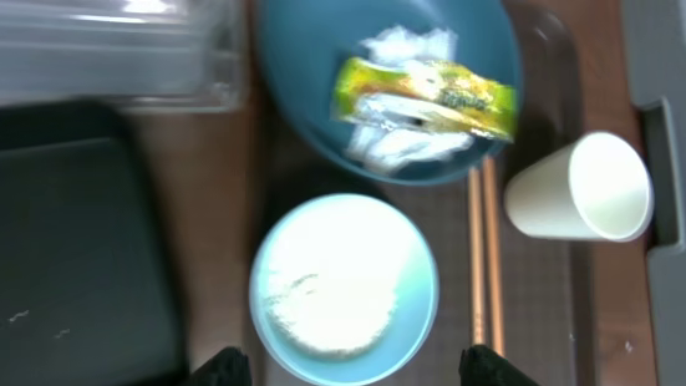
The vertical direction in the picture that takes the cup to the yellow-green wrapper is up.
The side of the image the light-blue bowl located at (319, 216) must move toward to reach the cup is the right.
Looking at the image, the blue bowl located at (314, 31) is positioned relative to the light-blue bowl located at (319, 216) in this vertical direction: up.
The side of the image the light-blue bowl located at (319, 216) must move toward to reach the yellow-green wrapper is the right.
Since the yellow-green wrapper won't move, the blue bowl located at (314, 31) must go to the right in the image to meet it.
